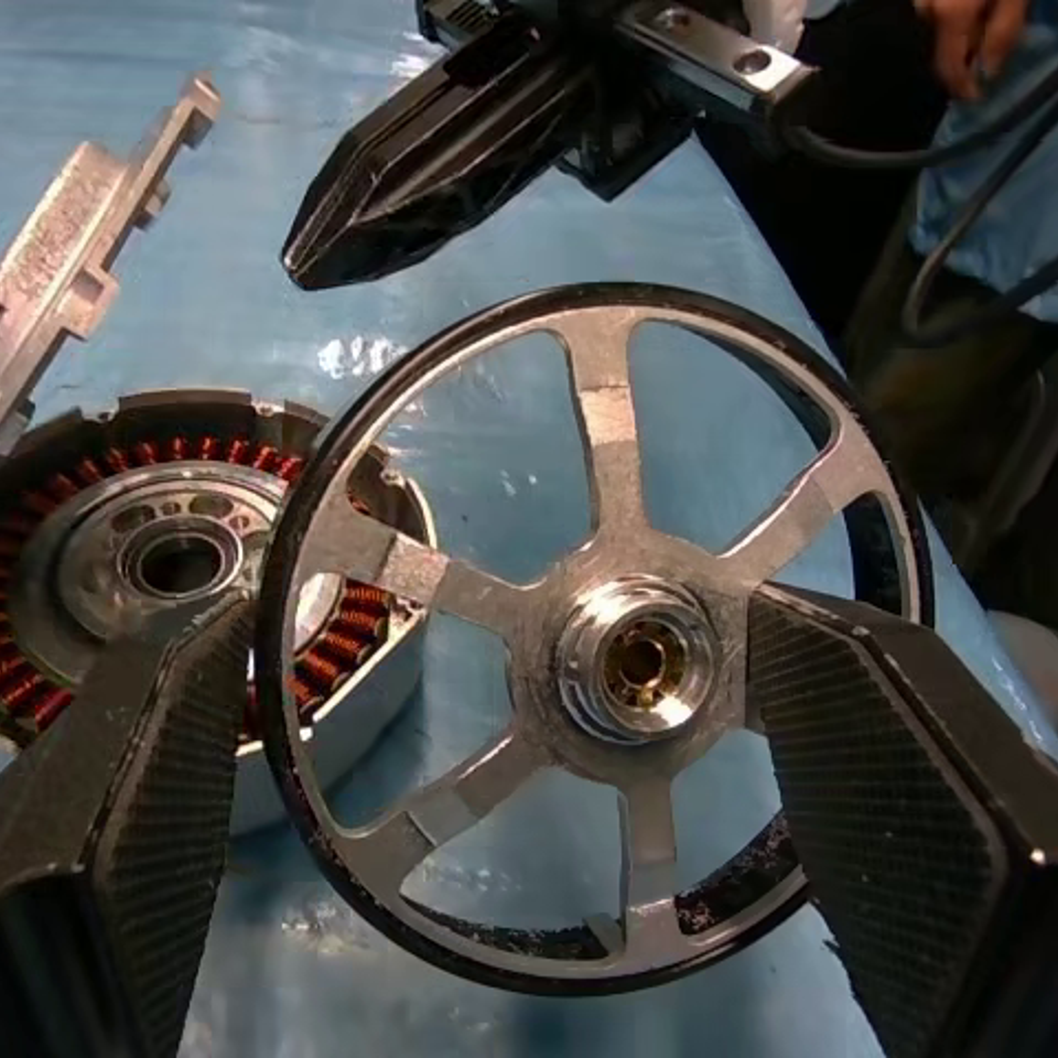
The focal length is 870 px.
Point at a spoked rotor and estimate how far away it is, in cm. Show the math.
Location: (598, 660)
Opposite edges: (427, 957), (726, 302)
Apparent size = sqrt((726 - 427)^2 + (957 - 302)^2) = 720 px
Real size: about 8.5 cm
Distance from the camera = focal length * real size / apparent size = 870 * 8.5 / 720 = 10.3 cm
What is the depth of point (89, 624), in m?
0.150
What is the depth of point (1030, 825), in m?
0.060
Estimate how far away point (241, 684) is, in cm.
9.5
